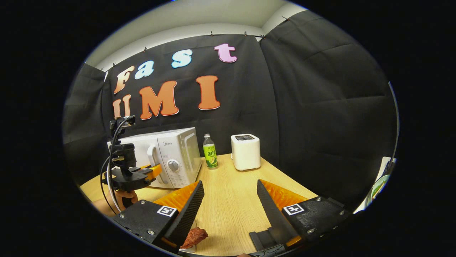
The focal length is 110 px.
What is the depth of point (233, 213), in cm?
22.7
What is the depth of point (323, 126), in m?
0.484
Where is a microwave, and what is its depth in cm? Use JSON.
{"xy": [166, 148], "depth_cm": 32.2}
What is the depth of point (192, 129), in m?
0.515
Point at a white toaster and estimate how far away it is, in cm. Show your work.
Pixel: (246, 157)
Edge pixels: (231, 152), (259, 151)
Size in the image = √((259 − 231)² + (152 − 151)²) = 28 px
True size ≈ 12.1 cm
Distance from the camera = focal length × true size / size in the image = 110 × 12.1 / 28 = 47.5 cm
